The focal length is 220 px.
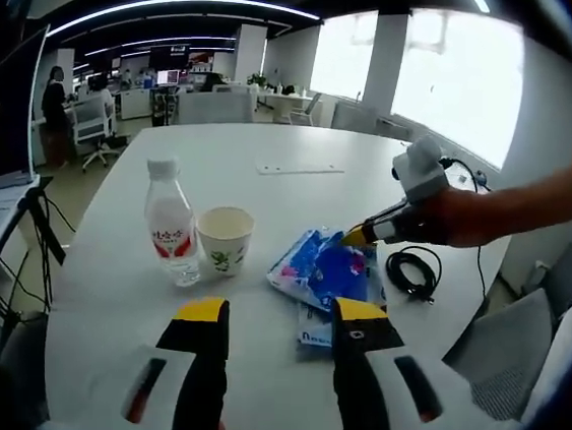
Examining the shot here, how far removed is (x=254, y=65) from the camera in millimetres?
4854

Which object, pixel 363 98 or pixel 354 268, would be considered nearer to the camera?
pixel 354 268

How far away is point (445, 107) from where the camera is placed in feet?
5.882

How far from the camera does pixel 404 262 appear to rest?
0.362 metres

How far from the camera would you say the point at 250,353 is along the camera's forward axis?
0.202 m

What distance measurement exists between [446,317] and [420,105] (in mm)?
2848

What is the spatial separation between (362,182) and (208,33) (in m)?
6.926

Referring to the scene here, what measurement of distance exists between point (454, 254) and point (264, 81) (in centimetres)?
369.3

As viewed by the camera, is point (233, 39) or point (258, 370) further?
point (233, 39)

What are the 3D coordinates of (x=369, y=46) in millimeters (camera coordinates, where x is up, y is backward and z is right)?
(2790, -2549, 1420)

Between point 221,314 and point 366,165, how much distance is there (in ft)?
2.668

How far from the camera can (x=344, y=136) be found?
1.148 m

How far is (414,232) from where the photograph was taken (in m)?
0.244

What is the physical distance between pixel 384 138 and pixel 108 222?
1688 mm

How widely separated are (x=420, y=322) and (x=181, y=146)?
0.813 metres

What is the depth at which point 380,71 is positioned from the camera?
2.416 meters

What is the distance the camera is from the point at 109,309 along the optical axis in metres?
0.189

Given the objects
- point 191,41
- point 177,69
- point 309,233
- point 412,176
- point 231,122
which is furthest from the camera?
point 191,41

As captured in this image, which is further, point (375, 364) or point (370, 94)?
point (370, 94)

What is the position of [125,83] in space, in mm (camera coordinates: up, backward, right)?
(3306, -3517, -4080)

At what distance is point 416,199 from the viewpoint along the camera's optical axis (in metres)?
0.236

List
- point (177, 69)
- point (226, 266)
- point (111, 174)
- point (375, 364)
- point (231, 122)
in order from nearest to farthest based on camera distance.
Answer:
point (375, 364) < point (226, 266) < point (111, 174) < point (231, 122) < point (177, 69)

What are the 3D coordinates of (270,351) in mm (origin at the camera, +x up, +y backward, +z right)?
(-156, -209, -16)
